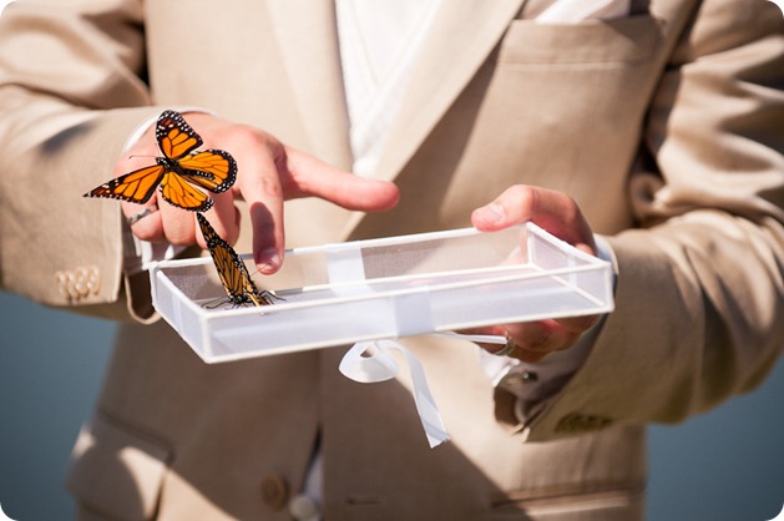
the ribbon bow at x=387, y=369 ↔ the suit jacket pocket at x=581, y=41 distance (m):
0.34
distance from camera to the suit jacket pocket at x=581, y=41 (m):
1.33
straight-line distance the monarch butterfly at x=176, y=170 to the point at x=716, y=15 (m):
0.50
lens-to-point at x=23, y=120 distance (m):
1.35
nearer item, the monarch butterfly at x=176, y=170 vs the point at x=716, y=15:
monarch butterfly at x=176, y=170
